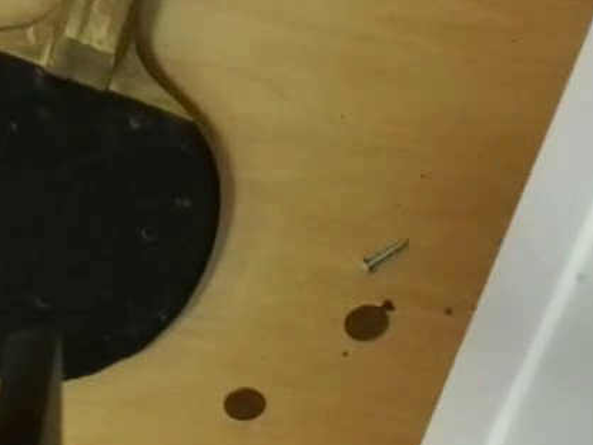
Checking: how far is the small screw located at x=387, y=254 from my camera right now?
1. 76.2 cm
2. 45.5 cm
2
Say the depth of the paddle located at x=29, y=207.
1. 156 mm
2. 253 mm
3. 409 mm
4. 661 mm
3
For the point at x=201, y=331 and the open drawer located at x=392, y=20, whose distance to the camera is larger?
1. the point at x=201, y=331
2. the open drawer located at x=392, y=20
1
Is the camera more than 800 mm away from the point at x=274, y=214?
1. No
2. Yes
1
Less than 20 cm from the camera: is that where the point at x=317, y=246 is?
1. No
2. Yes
1
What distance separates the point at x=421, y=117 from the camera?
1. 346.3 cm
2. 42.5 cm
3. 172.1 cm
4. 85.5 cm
2
